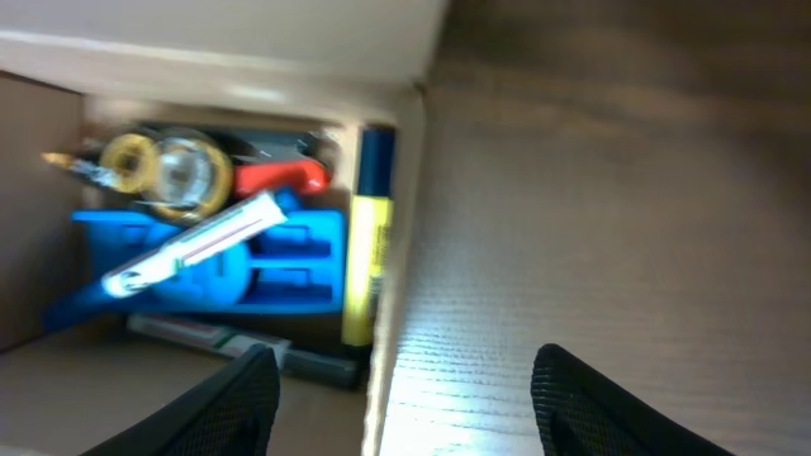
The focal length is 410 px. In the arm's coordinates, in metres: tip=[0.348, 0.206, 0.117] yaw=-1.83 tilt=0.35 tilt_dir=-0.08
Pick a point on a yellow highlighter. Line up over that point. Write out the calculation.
Yellow highlighter: at (370, 215)
Where the gripper would land: (418, 270)
Error right in the picture: about -0.022 m
Error up in the picture: about 0.030 m
Picture right, in the arm's axes = (cos(yaw), sin(yaw)) = (cos(-1.83), sin(-1.83)) = (-0.256, -0.967)
Picture up, in the arm's axes = (-sin(yaw), cos(yaw)) = (0.967, -0.256)
Move = error right * picture right + error up * picture up = -0.022 * (-0.256, -0.967) + 0.030 * (0.967, -0.256) = (0.035, 0.014) m
Goal = tip + move = (0.348, 0.206) + (0.035, 0.014) = (0.383, 0.220) m
Distance to move = sqrt(0.035^2 + 0.014^2) = 0.038 m
Already lined up (within 0.02 m)? 0.038 >= 0.02, so no
